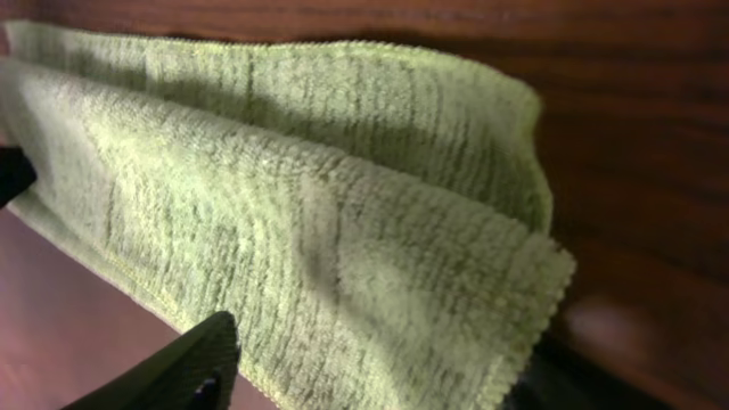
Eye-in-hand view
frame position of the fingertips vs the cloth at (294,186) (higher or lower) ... lower
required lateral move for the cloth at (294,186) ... left
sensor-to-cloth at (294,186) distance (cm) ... 9.8
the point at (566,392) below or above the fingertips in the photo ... below
